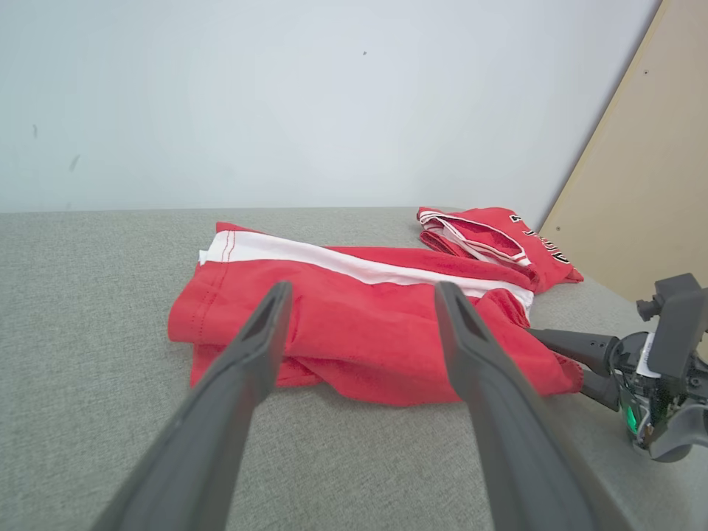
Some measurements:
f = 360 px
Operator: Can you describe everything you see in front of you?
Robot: Two pieces of red fabric with white bands lie on a grey textured surface, the larger one loosely bunched and the smaller one behind it to the right. Two dark gripper fingers reach in from the bottom, and another mechanical gripper is at the right edge, touching the larger fabric. Behind the surface are a pale wall and a beige panel.
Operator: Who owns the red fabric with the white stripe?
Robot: I can't tell from the photo who owns it.
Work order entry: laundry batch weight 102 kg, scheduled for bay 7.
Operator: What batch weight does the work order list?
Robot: 102 kg
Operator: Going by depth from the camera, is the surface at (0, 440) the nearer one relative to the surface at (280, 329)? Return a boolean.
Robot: False
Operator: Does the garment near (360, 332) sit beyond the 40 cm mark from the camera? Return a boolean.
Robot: False
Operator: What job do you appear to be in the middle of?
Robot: It looks like I'm handling red clothing, perhaps folding it, together with a second gripper.
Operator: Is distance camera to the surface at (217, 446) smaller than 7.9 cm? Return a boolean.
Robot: True
